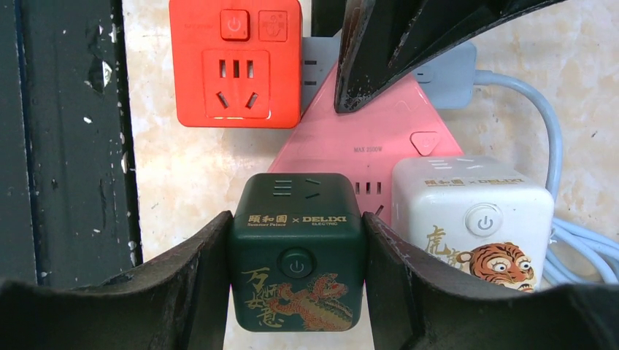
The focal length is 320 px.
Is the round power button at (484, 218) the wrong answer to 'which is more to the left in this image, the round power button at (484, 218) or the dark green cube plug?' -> Yes.
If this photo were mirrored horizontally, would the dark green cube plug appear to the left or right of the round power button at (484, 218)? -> Right.
